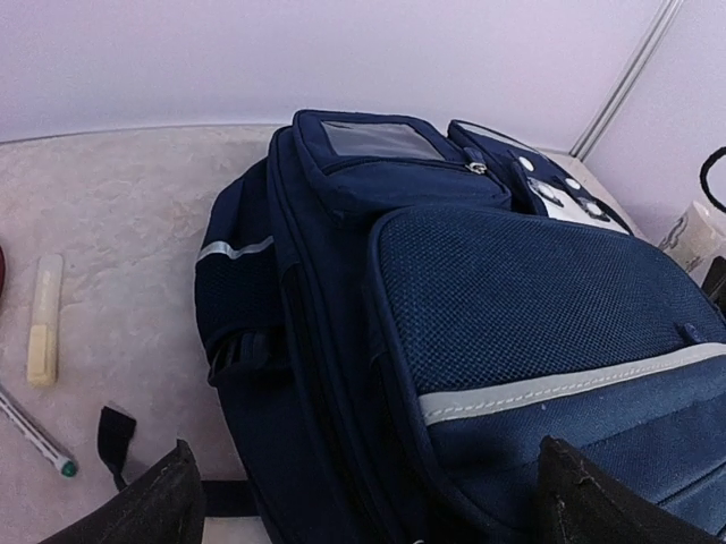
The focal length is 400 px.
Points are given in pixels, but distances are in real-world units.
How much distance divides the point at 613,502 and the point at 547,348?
3.02 inches

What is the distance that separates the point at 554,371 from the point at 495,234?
0.242 ft

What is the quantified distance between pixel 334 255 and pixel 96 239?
0.260 metres

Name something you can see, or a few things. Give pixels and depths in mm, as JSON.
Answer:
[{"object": "white mug", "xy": [692, 238], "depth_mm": 515}, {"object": "thin pen", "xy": [34, 436], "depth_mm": 185}, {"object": "pale yellow highlighter", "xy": [43, 320], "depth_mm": 234}]

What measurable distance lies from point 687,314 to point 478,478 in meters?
0.180

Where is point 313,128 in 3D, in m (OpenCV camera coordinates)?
(-0.036, -0.104, 0.274)

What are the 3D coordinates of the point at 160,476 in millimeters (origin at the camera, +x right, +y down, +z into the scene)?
(-47, 47, 76)

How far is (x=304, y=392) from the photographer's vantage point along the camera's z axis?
15.5cm

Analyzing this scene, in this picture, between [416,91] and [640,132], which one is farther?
[640,132]

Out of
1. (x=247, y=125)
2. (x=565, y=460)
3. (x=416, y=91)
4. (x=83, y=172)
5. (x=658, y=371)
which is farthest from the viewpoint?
(x=416, y=91)

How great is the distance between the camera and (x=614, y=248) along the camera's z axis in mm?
203

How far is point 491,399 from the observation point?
0.371 feet

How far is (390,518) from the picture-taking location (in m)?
0.109

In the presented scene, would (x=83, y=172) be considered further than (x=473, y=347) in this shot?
Yes

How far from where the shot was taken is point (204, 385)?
262 millimetres

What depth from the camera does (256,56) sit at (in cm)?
43.4

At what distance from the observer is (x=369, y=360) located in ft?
0.462

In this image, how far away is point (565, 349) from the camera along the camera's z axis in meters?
0.135
